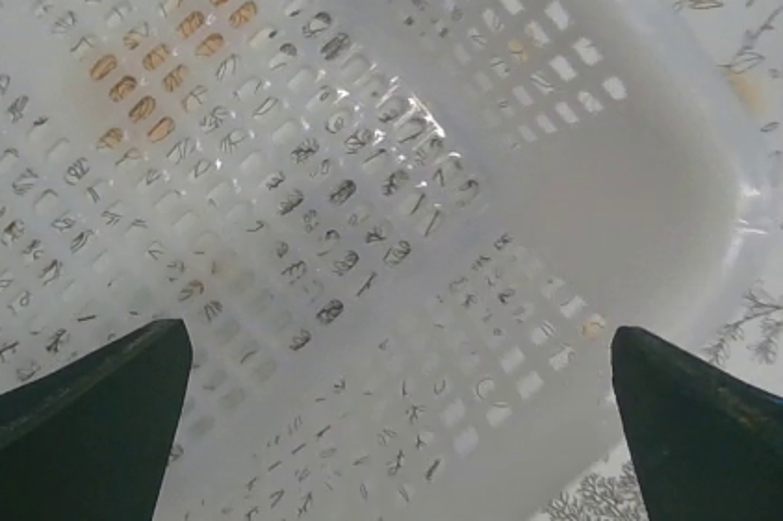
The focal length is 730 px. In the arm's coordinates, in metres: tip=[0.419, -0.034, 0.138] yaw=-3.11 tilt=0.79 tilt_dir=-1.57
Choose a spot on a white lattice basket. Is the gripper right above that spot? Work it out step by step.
White lattice basket: pixel (314, 80)
Where the gripper would land: (395, 276)
Gap right in the image ≈ -0.028 m
Gap up in the image ≈ 0.069 m
Image right, in the arm's axes = (cos(yaw), sin(yaw)) = (cos(-3.11), sin(-3.11)) = (-1.000, -0.032)
Image up, in the arm's axes = (-sin(yaw), cos(yaw)) = (0.032, -1.000)
Move = gap right · image right + gap up · image up = -0.028 · (-1.000, -0.032) + 0.069 · (0.032, -1.000) = (0.030, -0.068) m
New position = tip + move = (0.419, -0.034) + (0.030, -0.068) = (0.449, -0.102) m
Distance to move = √(0.030² + (-0.068)²) = 0.074 m
Lined up (within 0.02 m)? 0.074 ≥ 0.02, so no
